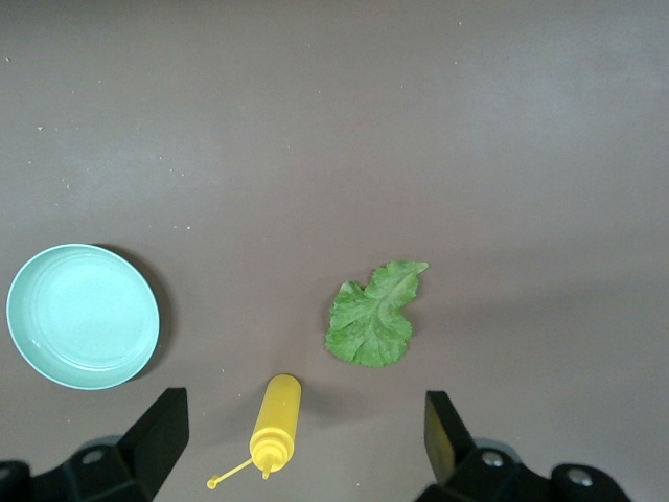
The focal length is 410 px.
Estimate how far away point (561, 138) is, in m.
0.516
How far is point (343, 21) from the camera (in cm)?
49.5
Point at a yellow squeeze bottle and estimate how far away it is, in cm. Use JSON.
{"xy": [273, 438], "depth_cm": 42.2}
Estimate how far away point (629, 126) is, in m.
0.514
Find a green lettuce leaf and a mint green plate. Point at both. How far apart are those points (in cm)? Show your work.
Green lettuce leaf: pixel (370, 332), depth ≈ 54.4 cm
Mint green plate: pixel (82, 311), depth ≈ 54.5 cm
Gap across the image ≈ 39.2 cm
Depth gap = 54.5 - 54.4 = 0.1 cm
Straight-line distance = √(gap across the image² + depth gap²) = √(39.2² + 0.1²) = 39.2 cm
